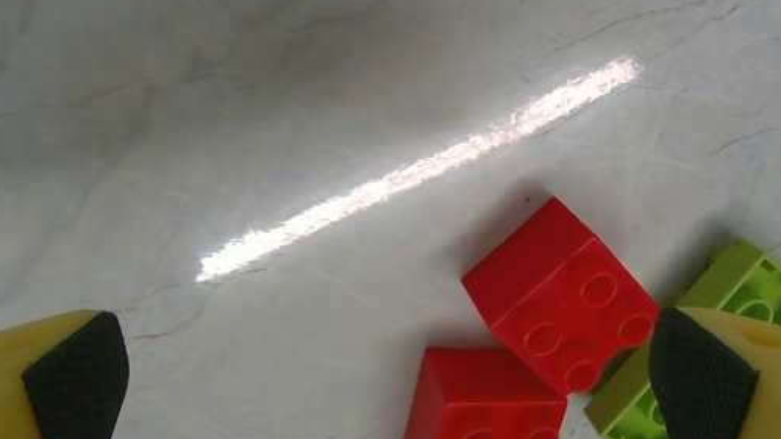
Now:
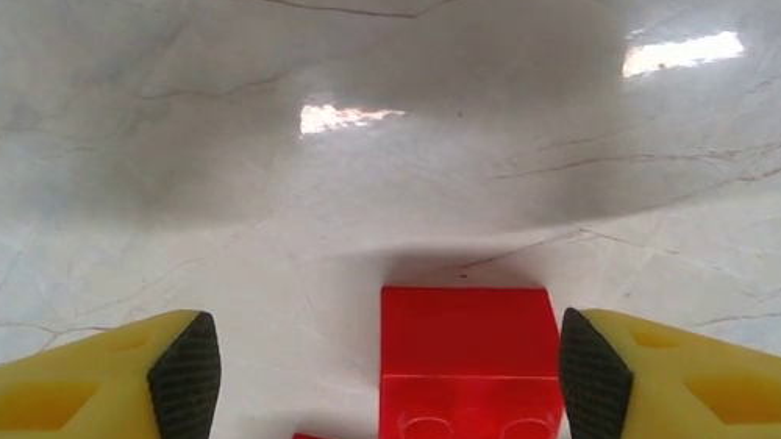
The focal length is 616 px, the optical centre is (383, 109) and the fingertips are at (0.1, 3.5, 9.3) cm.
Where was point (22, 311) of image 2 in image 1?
[189, 263]
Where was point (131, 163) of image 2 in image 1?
[283, 93]
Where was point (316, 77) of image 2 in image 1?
out of view
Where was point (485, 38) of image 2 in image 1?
out of view
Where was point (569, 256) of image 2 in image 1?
[615, 109]
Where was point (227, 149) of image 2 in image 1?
[356, 65]
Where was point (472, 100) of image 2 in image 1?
out of view
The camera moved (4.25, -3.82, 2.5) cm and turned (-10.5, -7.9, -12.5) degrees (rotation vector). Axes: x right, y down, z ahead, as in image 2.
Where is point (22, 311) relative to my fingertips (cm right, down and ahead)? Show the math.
Same point in image 1: (189, 263)
Lens distortion: small
Without the rotation = (189, 263) rotated by (10.5, 7.9, 12.5) degrees = (267, 111)
Disparity in x = 267 - 22 = 245 px
Pixels from centre = 267 - 383 = -116 px
Depth = (focal length · move right - pixels from centre · move ahead) / disparity = (616 · 4.25 - (-116) · 2.5) / 245 = (2618 - (-290)) / 245 = 2908 / 245 = 11.9 cm
Right of the camera ≈ -7.1 cm
Down from the camera ≈ 4.0 cm
Offset = (right, down, depth) - fingertips = (-7.1, 4.0, 11.9) - (0.1, 3.5, 9.3) = (-7.2, 0.5, 2.6) cm
Between the fingers? no
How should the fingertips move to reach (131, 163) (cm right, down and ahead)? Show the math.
Same point in image 1: (283, 93)
Lens distortion: small
Without the rotation = (283, 93) rotated by (10.5, 7.9, 12.5) degrees = (385, -33)
Disparity in x = 385 - 131 = 254 px
Pixels from centre = 385 - 383 = 2 px
Depth = (focal length · move right - pixels from centre · move ahead) / disparity = (616 · 4.25 - 2 · 2.5) / 254 = (2618 - 5) / 254 = 2613 / 254 = 10.3 cm
Right of the camera = (x - centre x) · depth / focal length = (131 - 383) · 10.3 / 616 = -4.2 cm
Down from the camera = (y - centre y) · depth / focal length = (163 - 109) · 10.3 / 616 = 0.9 cm
Offset = (right, down, depth) - fingertips = (-4.2, 0.9, 10.3) - (0.1, 3.5, 9.3) = (-4.3, -2.6, 1.0) cm
Between the fingers? no
